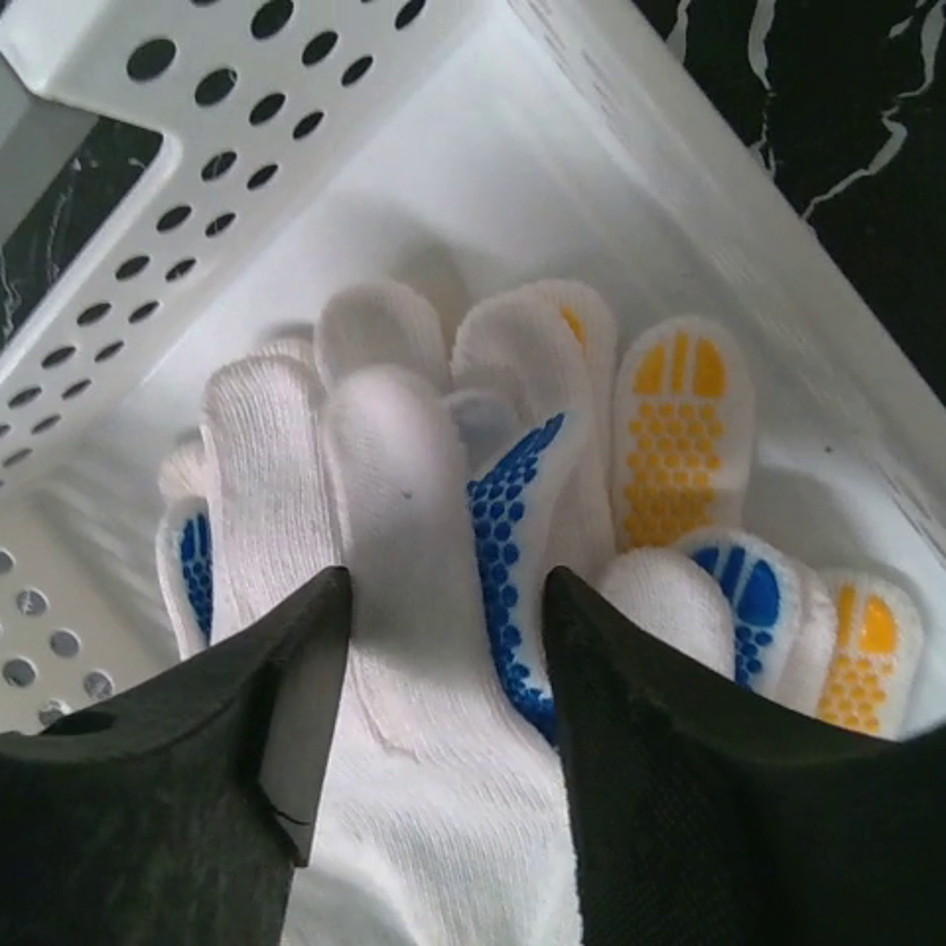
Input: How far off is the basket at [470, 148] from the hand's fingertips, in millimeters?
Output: 95
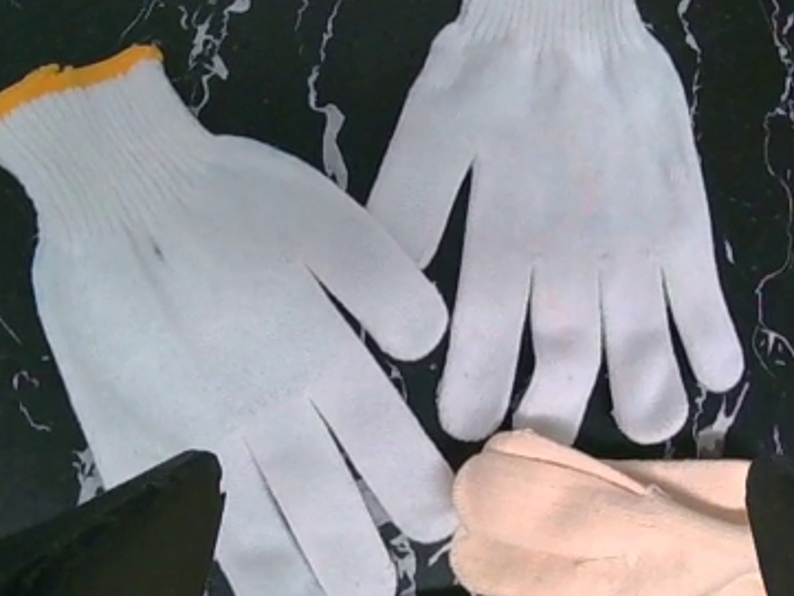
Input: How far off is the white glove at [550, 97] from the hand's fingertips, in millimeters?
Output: 235
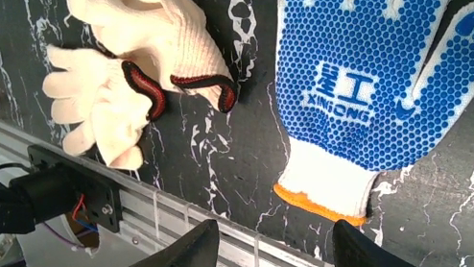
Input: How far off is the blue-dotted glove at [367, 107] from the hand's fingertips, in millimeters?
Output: 123
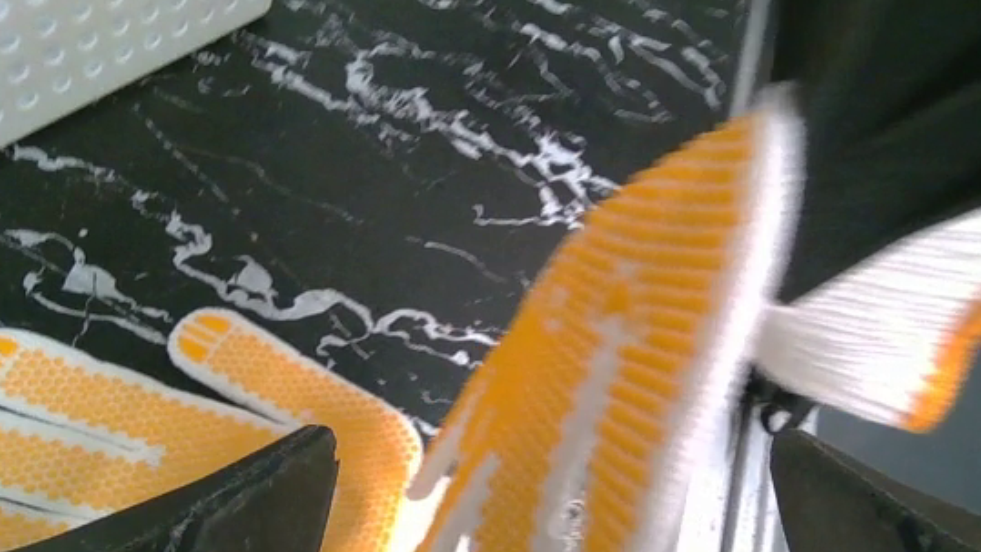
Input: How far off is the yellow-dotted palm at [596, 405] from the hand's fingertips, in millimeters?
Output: 21
